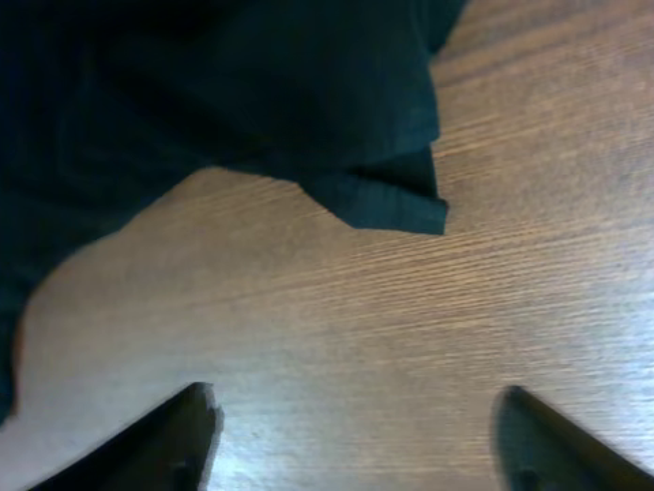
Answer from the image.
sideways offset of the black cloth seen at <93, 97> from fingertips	left: 11.3cm
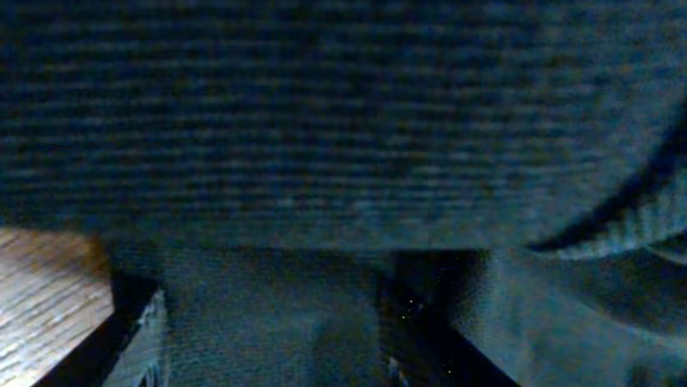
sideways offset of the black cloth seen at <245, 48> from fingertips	left: 0.2cm
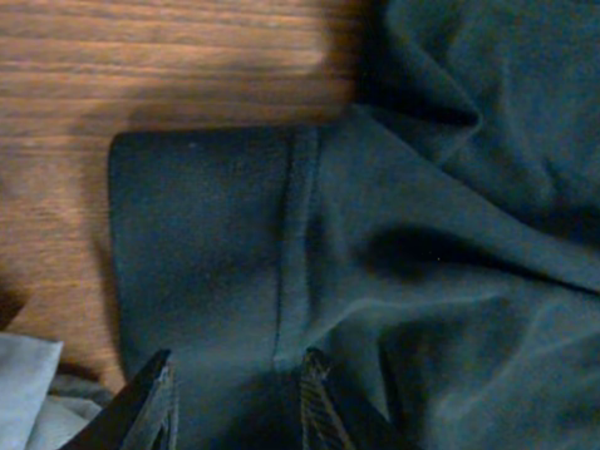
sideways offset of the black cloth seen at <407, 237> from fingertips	right: 7.0cm
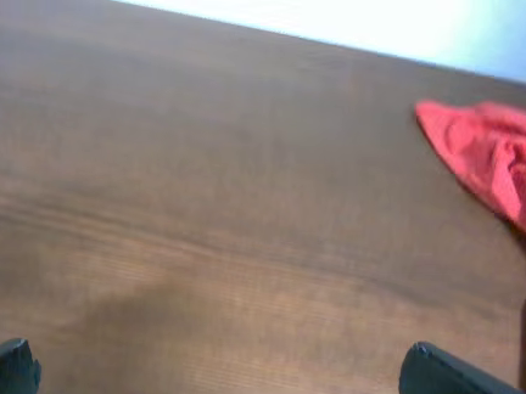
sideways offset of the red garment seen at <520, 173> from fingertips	right: 26.9cm
